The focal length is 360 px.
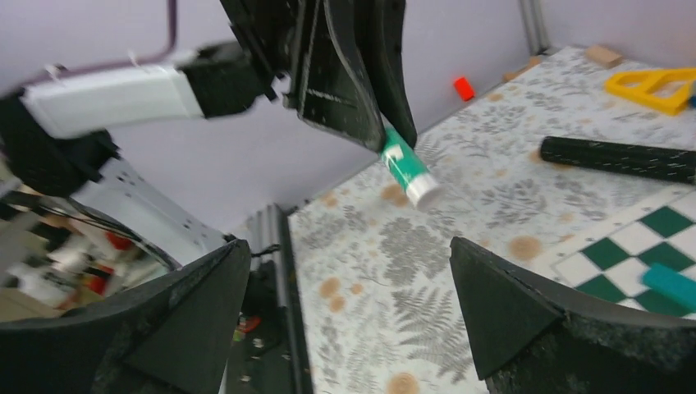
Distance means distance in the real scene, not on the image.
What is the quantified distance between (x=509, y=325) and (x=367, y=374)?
40.5cm

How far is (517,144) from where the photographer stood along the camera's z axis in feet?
2.00

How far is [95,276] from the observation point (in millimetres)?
1152

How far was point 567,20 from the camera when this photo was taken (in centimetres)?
71.0

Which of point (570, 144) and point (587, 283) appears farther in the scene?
point (570, 144)

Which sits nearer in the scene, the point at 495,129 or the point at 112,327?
the point at 112,327

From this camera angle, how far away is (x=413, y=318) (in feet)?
1.56

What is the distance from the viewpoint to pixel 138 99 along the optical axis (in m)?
0.36

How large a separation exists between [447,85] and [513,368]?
2.697ft

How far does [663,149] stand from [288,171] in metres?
0.68

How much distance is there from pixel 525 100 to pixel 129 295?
742 mm

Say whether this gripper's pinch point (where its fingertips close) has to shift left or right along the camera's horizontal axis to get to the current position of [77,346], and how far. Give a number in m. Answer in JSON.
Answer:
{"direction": "left", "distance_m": 0.043}

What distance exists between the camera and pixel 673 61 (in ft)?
1.82

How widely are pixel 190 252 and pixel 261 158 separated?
35.8 centimetres

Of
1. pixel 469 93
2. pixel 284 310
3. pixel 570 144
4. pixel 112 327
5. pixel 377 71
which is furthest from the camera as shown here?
pixel 469 93

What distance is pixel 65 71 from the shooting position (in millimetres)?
398

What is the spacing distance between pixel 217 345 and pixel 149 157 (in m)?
0.77

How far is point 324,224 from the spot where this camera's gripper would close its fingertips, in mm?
577

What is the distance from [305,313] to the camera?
576mm

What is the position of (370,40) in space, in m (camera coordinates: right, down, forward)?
(0.014, -0.120, 0.265)

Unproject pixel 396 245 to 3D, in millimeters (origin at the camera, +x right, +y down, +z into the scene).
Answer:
(73, 73, 582)

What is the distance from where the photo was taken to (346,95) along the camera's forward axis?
0.797 feet

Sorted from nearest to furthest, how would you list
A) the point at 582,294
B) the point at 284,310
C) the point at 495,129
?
1. the point at 582,294
2. the point at 284,310
3. the point at 495,129

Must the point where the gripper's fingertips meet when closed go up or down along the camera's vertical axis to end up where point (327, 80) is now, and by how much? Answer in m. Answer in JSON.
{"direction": "up", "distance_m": 0.106}

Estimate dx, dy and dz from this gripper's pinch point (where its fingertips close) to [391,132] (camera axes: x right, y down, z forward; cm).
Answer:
(2.6, -6.2, 7.6)

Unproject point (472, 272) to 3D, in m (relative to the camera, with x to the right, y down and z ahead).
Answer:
(0.042, 0.025, 0.123)
